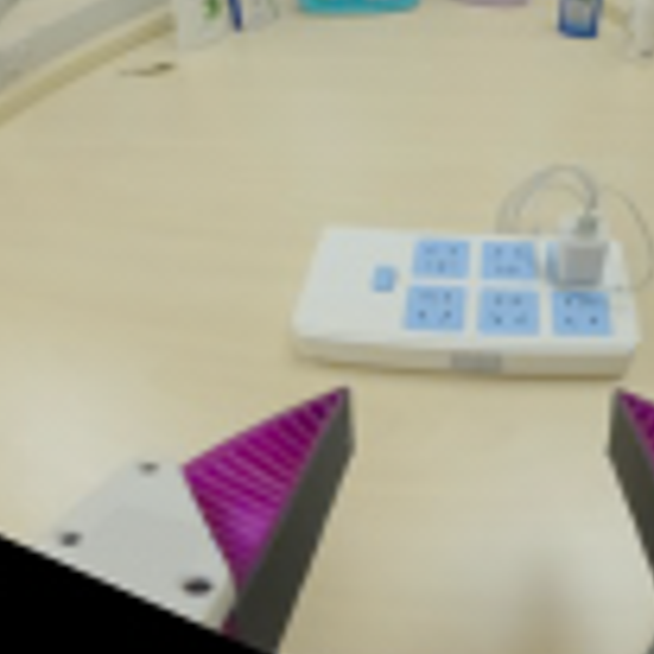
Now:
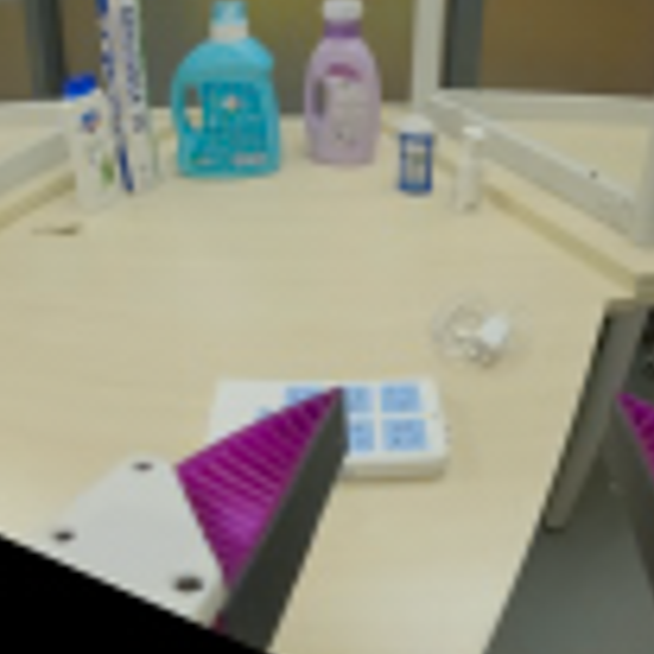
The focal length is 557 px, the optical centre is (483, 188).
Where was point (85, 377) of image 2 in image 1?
[155, 227]
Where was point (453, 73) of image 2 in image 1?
out of view
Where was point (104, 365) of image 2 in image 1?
[182, 211]
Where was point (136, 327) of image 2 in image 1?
[230, 166]
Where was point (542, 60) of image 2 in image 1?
out of view
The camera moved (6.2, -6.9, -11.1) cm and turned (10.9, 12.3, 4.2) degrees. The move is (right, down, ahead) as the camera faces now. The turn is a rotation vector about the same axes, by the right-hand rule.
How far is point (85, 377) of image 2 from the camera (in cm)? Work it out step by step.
In image 1: (155, 227)
Lens distortion: too large to triangulate
Depth: about 43.4 cm
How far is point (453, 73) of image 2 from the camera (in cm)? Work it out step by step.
In image 1: out of view, so can't triangulate
Depth: about 115.6 cm
